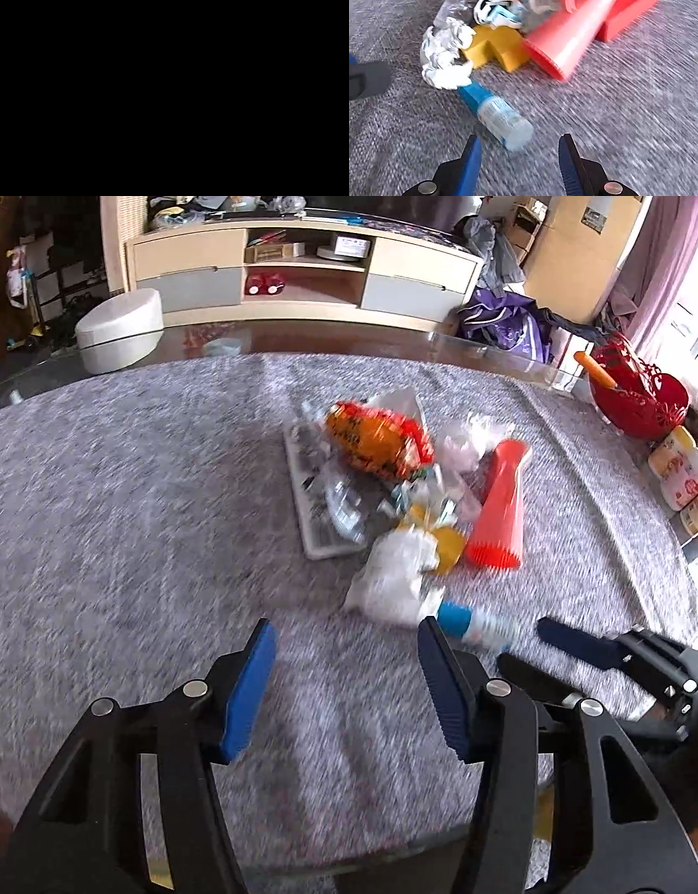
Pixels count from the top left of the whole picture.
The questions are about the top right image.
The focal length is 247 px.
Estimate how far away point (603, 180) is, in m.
0.082
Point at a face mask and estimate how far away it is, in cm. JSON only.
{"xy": [499, 14], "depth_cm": 16.4}
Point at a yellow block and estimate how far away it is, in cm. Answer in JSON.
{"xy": [496, 47], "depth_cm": 16.6}
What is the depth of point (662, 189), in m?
0.110
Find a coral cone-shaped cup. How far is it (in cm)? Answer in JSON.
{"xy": [578, 33], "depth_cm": 14.3}
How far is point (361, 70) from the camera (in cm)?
10.6
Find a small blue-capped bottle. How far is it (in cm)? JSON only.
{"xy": [496, 113], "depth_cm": 13.9}
